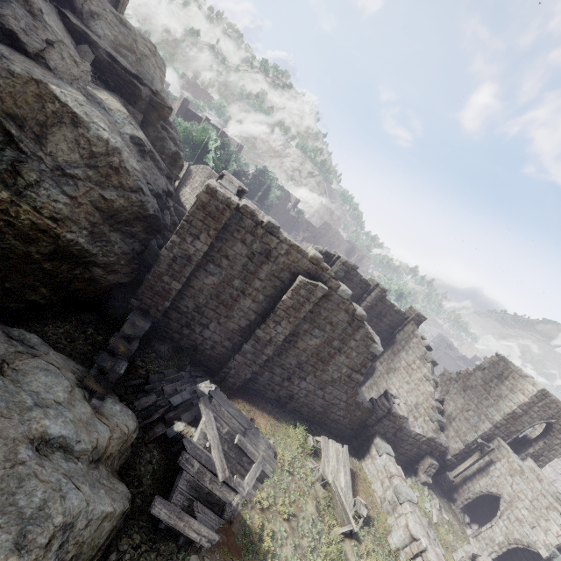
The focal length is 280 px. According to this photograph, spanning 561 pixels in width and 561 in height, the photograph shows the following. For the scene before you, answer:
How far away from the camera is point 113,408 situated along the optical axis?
7.88m

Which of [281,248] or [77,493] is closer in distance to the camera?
[77,493]

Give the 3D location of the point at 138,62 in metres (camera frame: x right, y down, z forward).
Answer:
(-8.82, -13.58, 17.48)

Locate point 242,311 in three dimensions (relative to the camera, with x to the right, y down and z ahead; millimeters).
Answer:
(-1692, 1381, 12445)

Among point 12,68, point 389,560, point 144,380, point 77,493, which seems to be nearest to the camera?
point 77,493

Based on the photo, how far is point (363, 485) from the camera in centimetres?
1414

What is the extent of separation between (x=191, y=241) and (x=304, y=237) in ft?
225

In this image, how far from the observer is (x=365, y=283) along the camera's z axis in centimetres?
2316

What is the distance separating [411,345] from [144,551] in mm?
21822

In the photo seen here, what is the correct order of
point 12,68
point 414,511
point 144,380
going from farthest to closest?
point 414,511 > point 144,380 > point 12,68

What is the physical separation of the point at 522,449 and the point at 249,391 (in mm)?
21384

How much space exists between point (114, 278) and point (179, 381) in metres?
4.85

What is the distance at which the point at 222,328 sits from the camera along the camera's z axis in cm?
1272

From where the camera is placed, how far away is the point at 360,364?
14.4m

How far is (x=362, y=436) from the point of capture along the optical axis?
53.3 ft

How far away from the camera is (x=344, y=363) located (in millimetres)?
14258

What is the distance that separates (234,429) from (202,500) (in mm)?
2430

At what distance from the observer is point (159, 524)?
274 inches

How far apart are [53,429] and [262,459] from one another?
726 centimetres

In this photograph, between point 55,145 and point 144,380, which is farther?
point 144,380

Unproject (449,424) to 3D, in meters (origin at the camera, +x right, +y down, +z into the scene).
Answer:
(13.38, 11.43, 22.23)

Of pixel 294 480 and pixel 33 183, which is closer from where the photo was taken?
pixel 33 183

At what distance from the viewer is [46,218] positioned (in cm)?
819
